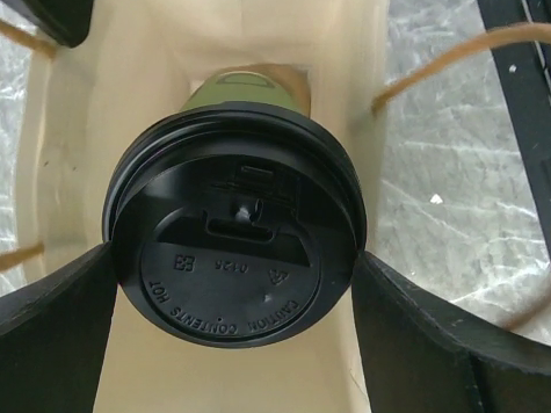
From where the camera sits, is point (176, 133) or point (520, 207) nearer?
point (176, 133)

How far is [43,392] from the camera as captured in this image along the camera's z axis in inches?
3.54

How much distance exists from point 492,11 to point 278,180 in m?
0.359

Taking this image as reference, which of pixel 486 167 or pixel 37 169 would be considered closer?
pixel 37 169

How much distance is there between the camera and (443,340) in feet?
0.263

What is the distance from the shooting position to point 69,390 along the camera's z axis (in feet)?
0.335

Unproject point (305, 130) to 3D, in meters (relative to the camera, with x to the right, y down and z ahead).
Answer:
(0.009, -0.023, 0.136)

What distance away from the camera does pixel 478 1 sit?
1.306 ft

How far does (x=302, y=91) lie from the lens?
36.4cm

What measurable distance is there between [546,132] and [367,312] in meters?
0.329

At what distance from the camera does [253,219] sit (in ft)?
0.438

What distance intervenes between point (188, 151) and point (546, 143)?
1.156 ft

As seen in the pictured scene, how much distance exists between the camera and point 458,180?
401mm

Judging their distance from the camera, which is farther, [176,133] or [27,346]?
[176,133]

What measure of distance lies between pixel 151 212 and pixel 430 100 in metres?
0.344

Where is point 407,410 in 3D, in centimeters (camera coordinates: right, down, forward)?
(2.8, 4.2, 9.6)

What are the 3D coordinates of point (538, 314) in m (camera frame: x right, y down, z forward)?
(0.214, 0.088, 0.376)

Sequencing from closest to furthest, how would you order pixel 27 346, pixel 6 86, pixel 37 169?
pixel 27 346 < pixel 37 169 < pixel 6 86

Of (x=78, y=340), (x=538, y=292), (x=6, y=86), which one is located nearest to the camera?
(x=78, y=340)

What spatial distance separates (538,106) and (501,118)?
2.9 cm

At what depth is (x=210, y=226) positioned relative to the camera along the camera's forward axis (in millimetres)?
134

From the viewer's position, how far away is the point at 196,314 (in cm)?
14.4

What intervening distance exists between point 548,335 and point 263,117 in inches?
13.92
